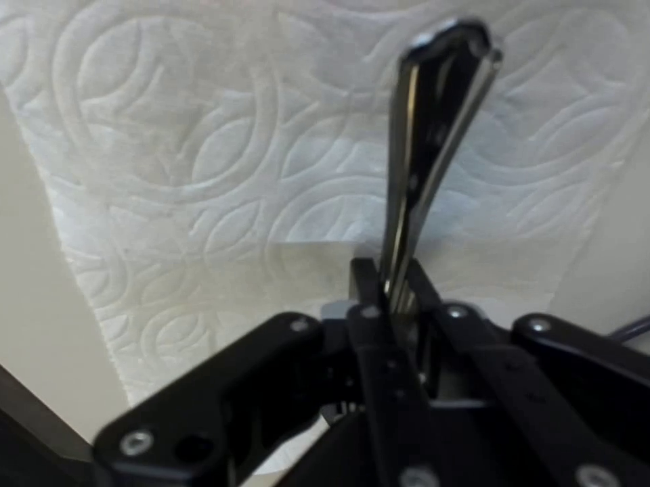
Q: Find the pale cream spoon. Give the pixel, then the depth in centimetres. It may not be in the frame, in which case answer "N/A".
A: N/A
Q: Compute the norm of the vector from the spot at pixel (x=568, y=98) to the paper towel at (x=181, y=134). It may not be in the frame, in which case answer "N/A".
A: 10.8 cm
Q: Okay, the spot at pixel (x=640, y=203) versus the spot at pixel (x=268, y=72): which one's closer to the camera?
A: The spot at pixel (x=268, y=72)
